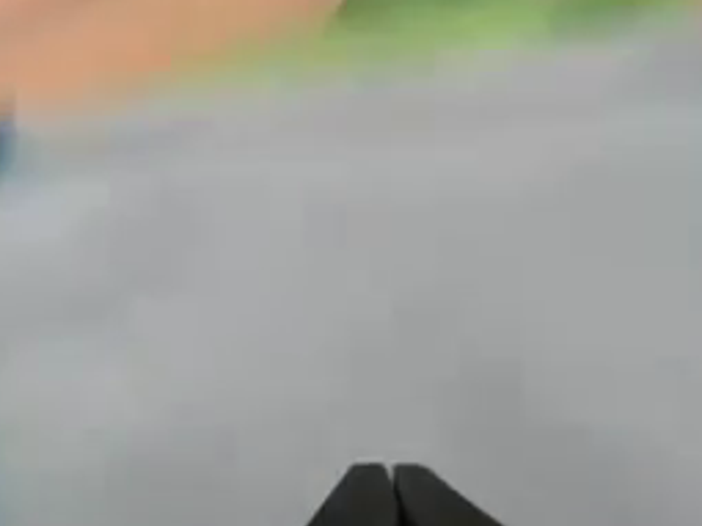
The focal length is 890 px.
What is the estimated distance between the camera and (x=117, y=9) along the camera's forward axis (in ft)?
0.80

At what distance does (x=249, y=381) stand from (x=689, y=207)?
0.12 metres

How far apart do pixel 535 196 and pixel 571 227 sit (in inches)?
0.48

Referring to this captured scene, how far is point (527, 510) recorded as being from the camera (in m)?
0.23

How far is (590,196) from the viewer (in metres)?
0.23

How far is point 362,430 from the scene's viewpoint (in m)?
0.22

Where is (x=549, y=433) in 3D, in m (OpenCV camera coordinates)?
(0.051, 0.044, 0.230)

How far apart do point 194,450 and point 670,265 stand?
13.0 cm

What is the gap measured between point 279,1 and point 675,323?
0.13m

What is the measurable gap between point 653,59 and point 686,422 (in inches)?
3.72

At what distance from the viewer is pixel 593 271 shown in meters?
0.23

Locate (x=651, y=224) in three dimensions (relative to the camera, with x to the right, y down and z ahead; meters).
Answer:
(0.077, -0.009, 0.235)

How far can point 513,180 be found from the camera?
0.763 feet

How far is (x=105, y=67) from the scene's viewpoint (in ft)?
0.80

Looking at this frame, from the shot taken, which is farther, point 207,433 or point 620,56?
point 620,56

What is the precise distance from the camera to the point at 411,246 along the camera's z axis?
0.748ft

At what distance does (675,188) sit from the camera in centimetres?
23.7

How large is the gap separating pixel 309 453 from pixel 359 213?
2.41 inches

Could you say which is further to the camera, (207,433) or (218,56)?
(218,56)

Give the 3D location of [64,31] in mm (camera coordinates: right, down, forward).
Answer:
(-78, -62, 244)
